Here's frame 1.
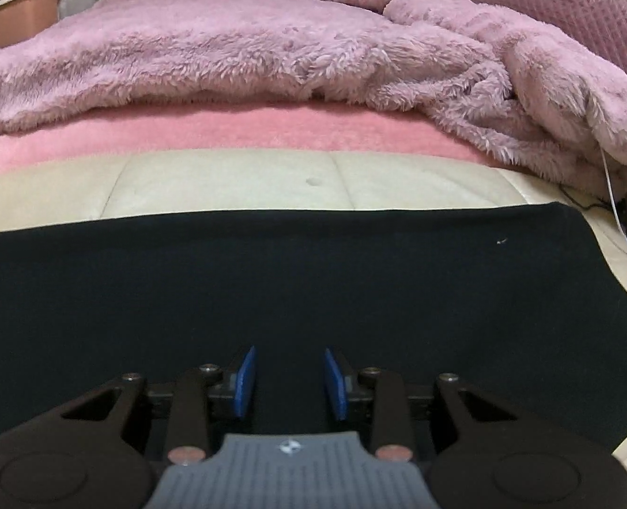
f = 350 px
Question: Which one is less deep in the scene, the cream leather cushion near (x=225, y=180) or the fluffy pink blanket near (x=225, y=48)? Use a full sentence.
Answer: Weighing the cream leather cushion near (x=225, y=180) against the fluffy pink blanket near (x=225, y=48) for camera distance, the nearer is the cream leather cushion.

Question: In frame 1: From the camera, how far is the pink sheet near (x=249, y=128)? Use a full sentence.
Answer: The camera sees the pink sheet near (x=249, y=128) at a depth of 346 mm.

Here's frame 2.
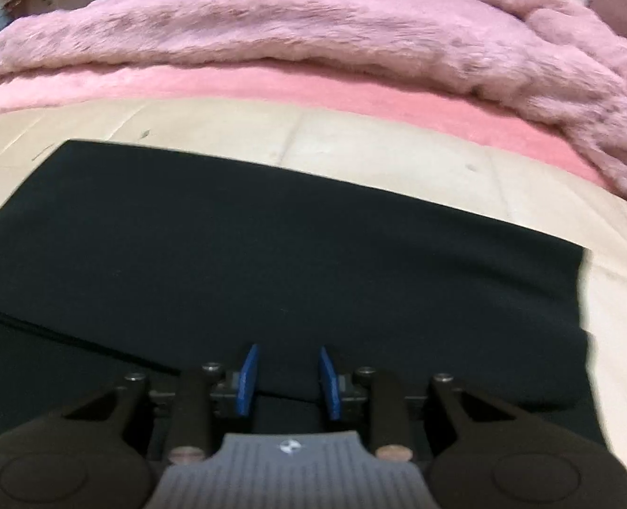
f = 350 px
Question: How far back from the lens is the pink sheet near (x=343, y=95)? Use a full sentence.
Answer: The distance between the lens and the pink sheet near (x=343, y=95) is 370 mm.

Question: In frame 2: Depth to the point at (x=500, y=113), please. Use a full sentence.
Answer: Relative to the camera, the point at (x=500, y=113) sits at a depth of 370 mm.

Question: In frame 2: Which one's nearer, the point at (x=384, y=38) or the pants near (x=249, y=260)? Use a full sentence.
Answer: Between the point at (x=384, y=38) and the pants near (x=249, y=260), the one more in the foreground is the pants near (x=249, y=260).

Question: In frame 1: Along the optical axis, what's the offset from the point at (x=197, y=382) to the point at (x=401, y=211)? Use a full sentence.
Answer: The depth gap between the point at (x=197, y=382) and the farther point at (x=401, y=211) is 152 mm.

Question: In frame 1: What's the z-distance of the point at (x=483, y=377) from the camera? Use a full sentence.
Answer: The camera depth at the point at (x=483, y=377) is 156 mm.

